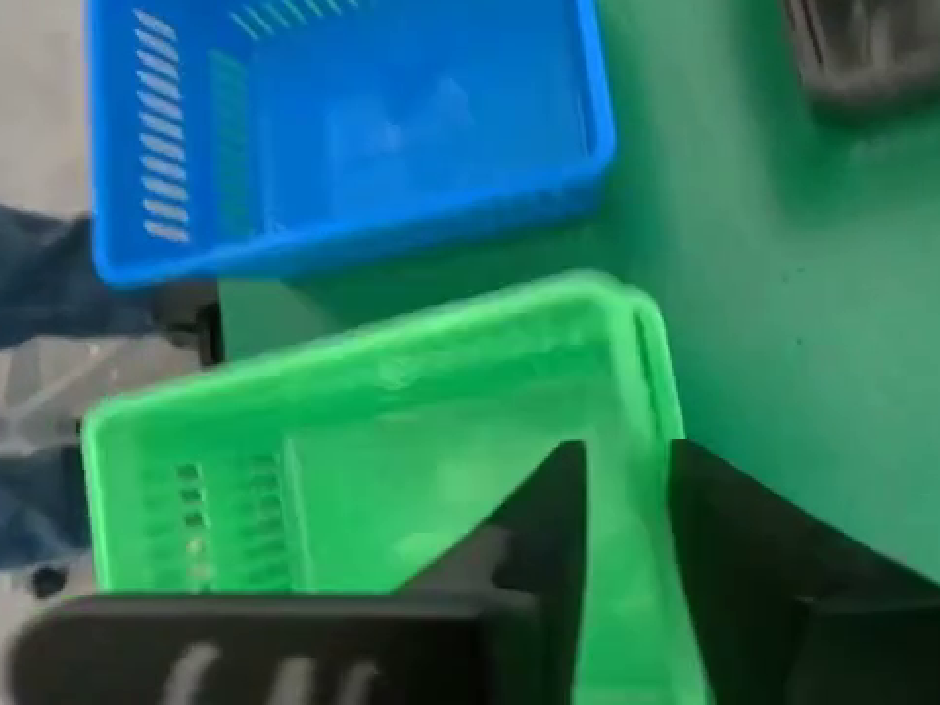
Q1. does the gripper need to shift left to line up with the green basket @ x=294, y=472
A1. yes

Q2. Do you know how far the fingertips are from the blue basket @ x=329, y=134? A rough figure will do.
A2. 19 cm

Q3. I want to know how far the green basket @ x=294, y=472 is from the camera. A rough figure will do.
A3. 20 cm

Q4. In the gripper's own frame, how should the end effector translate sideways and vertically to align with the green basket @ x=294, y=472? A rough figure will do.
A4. left by 10 cm; down by 5 cm

